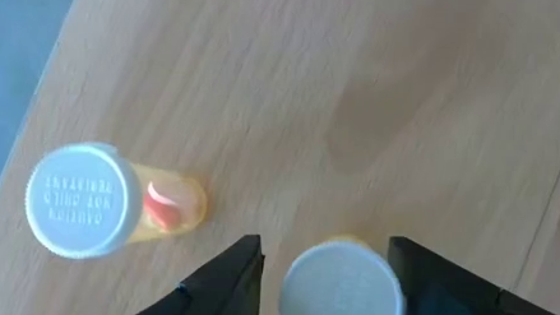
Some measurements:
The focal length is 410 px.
Jaw opening for the white cap at pixel (83, 191)? -> roughly 2.7 centimeters
